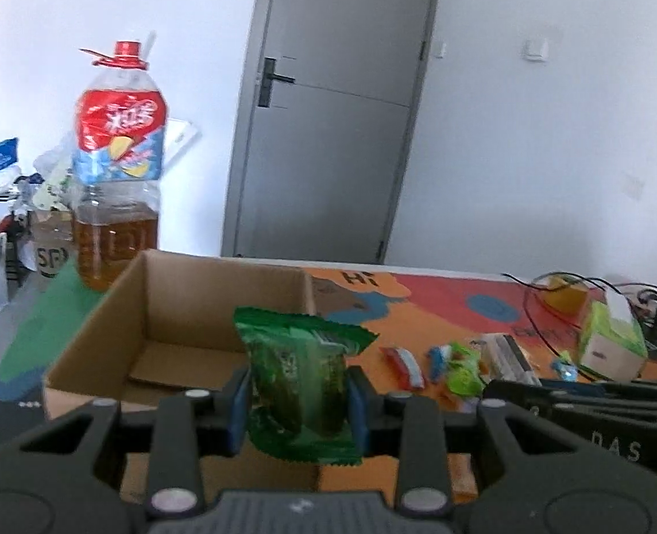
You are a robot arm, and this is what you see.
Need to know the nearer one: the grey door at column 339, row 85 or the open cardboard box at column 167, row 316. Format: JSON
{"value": "open cardboard box"}

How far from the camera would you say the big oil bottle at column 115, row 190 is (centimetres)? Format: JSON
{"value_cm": 43.0}

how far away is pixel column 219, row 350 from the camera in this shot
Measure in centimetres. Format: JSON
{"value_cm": 40.2}

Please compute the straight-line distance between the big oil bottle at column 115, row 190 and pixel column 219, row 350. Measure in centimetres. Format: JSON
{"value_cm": 21.5}

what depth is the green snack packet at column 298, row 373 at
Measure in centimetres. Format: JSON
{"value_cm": 13.7}

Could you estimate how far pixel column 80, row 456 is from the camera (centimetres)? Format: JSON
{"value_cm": 6.4}

